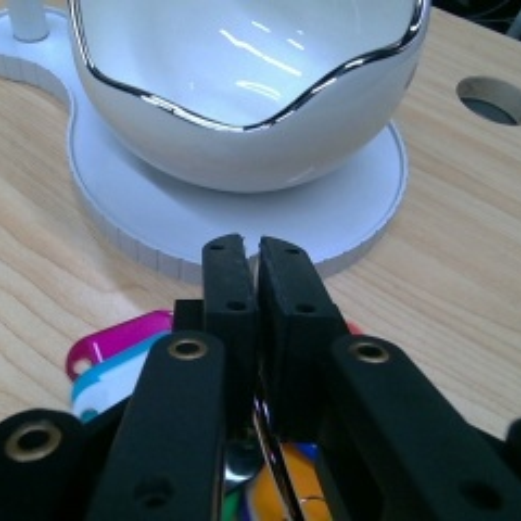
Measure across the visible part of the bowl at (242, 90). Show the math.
True size ≈ 11.3 cm
Opposite edges: (87, 96), (402, 96)
Size in the image = 402 - 87 = 315 px
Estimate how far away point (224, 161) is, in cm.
16.5
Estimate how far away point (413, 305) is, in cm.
20.2
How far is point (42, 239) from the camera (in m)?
0.208
